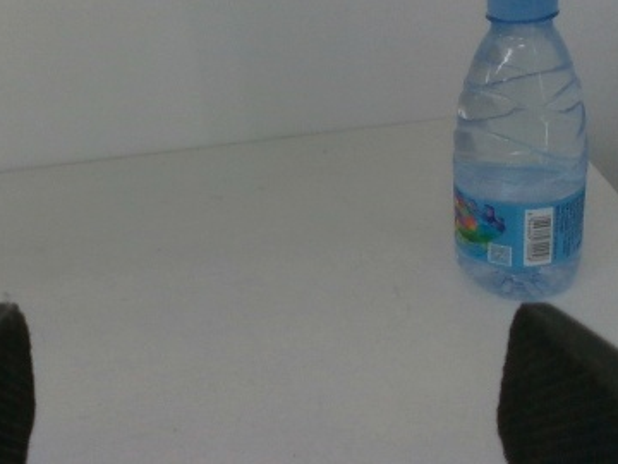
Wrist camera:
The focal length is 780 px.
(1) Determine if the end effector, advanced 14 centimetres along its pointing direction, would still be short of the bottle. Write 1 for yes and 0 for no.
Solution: 1
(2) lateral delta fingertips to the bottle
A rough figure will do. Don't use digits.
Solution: fourteen centimetres right
